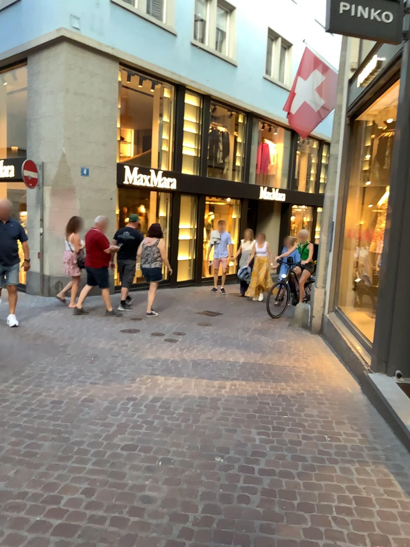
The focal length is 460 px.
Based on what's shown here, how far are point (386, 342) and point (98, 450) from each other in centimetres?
261

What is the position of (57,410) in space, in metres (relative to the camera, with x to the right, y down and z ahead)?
(-1.09, 1.06, 3.40)

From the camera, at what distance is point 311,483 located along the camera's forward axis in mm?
2523

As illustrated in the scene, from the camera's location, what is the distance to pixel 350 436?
125 inches

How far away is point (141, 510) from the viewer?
7.25 feet

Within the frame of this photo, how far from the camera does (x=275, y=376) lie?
4535mm

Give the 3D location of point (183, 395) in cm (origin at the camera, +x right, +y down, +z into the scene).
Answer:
(-17, 108, 387)

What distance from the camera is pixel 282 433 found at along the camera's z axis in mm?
3166

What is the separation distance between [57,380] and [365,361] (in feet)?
9.66

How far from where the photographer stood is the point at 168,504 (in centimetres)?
227

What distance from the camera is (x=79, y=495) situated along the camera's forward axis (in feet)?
7.56

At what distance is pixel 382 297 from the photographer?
4.11 meters

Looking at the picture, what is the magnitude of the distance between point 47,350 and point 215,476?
3.00 metres

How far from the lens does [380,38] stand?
149 inches

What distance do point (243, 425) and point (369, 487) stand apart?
3.29 feet

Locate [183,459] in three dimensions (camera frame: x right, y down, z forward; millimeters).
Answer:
(-123, 1146, 2732)
